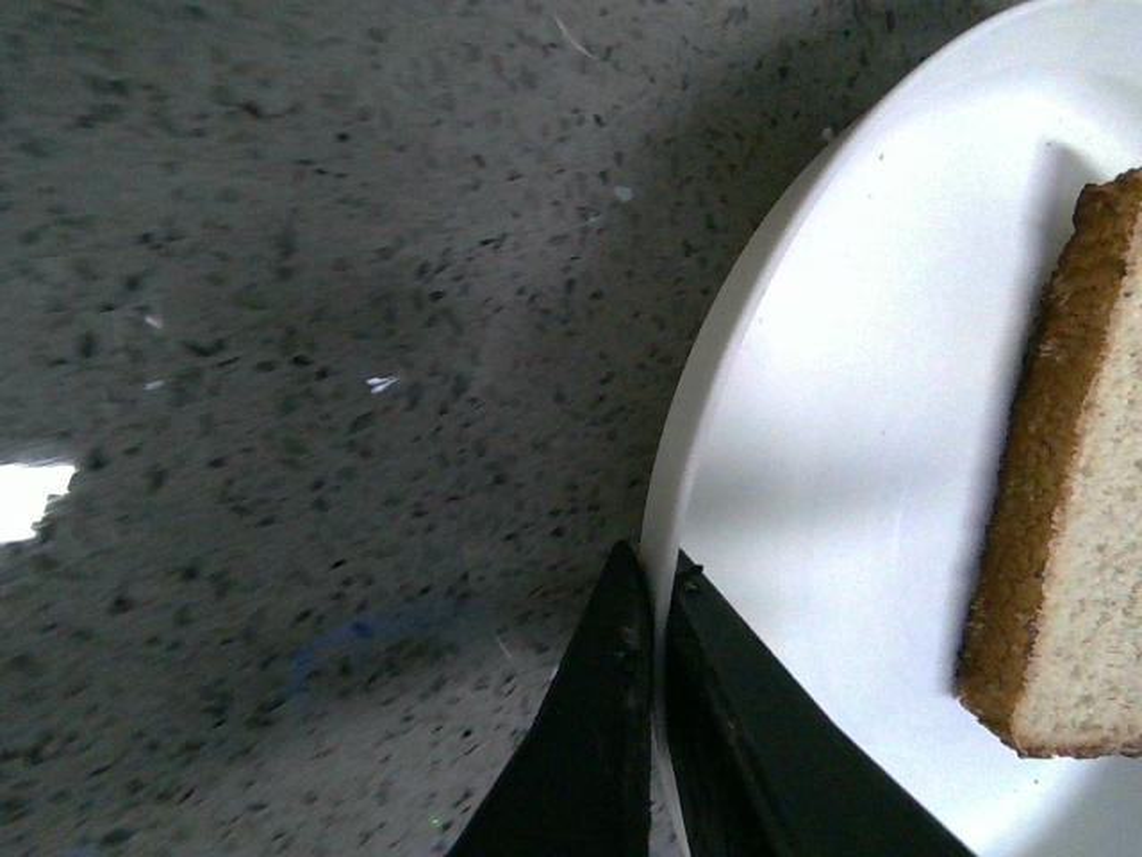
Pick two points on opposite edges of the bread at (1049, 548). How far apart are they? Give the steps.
Actual size ≈ 9.5 cm
Endpoints: (1049, 284), (1049, 756)
Size in the image = 756 - 284 = 472 px
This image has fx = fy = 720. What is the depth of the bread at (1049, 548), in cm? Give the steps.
Distance = focal length × actual size / size in the image = 720 × 9.5 / 472 = 14.5 cm
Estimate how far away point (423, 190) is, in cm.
9.7
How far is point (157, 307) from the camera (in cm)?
8.4
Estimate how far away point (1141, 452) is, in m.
0.135
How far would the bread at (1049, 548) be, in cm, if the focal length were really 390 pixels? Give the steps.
Distance = focal length × actual size / size in the image = 390 × 9.5 / 472 = 7.8 cm
